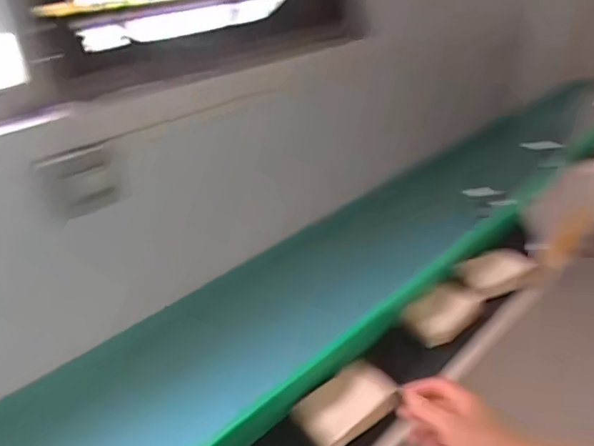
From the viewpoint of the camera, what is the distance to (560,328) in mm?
817

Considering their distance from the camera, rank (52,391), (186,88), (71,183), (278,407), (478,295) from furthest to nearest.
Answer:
1. (186,88)
2. (71,183)
3. (52,391)
4. (478,295)
5. (278,407)

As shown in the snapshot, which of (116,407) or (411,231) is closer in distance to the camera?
(116,407)

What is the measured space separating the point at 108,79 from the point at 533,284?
59.40 inches

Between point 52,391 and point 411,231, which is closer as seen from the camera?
point 52,391

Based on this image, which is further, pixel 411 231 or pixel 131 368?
pixel 411 231

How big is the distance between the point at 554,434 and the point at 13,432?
106.0cm

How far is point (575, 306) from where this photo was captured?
0.802m

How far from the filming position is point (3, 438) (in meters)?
1.028

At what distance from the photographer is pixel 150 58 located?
168.4 cm

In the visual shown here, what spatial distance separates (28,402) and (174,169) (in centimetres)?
76.2

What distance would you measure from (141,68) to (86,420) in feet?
3.817

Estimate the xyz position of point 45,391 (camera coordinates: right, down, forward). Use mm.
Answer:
(-532, 356, 1053)

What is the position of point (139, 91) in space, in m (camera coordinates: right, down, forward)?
(-0.566, -0.475, 1.782)

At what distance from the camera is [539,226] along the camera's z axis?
3.800 feet

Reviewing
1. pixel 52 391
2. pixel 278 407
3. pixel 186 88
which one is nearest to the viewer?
pixel 278 407

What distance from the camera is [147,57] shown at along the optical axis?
1.679 m

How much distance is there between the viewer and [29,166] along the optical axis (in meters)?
1.351

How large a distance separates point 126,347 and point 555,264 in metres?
0.871

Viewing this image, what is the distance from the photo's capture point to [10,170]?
1361 millimetres

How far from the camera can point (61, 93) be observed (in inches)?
67.24

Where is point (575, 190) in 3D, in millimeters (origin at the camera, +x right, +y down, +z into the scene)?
(647, -75, 1117)

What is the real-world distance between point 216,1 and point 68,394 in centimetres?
129.6
